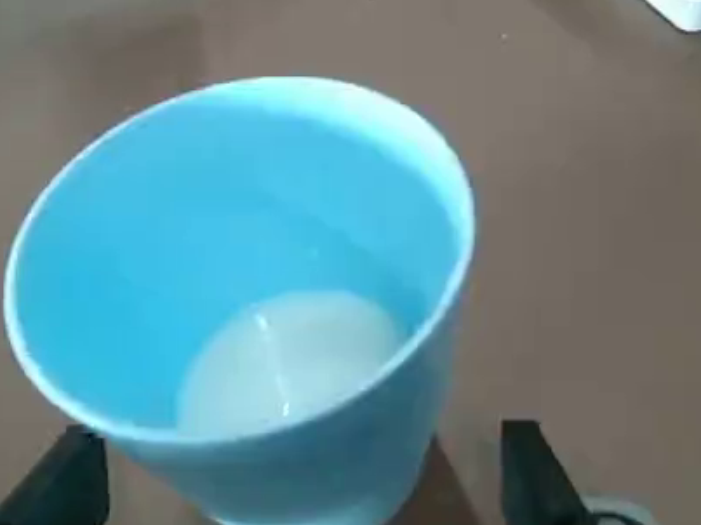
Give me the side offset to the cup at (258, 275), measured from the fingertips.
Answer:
left 13 millimetres
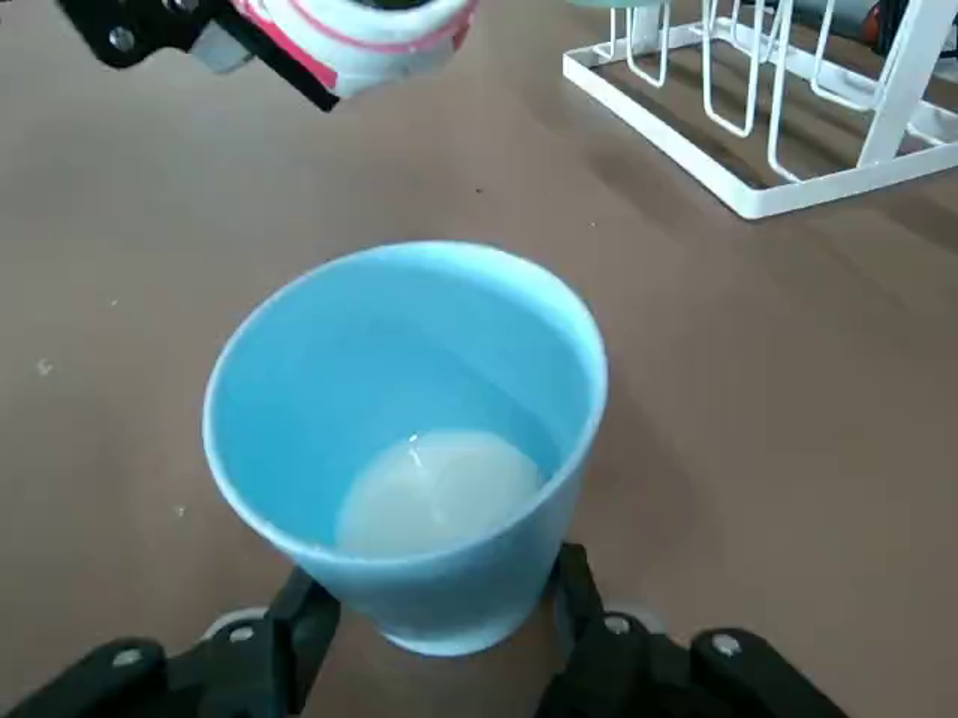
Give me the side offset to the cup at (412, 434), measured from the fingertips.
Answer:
left 11 millimetres
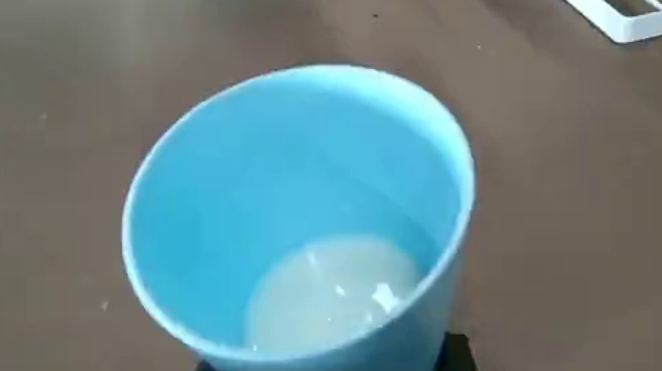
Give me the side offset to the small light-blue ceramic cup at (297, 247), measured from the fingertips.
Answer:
left 15 millimetres
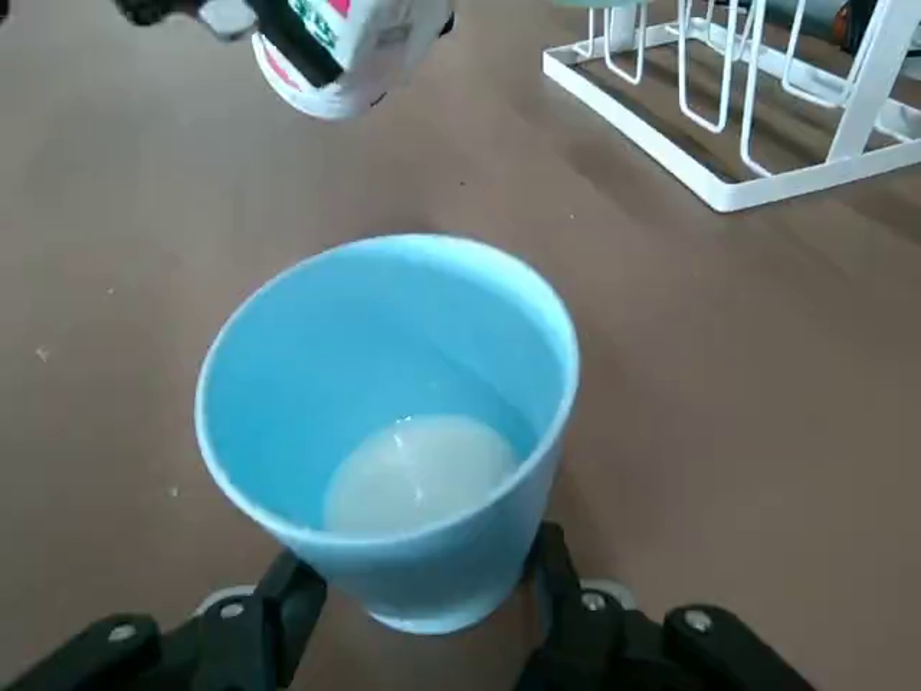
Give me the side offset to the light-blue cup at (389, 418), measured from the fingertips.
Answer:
left 13 millimetres
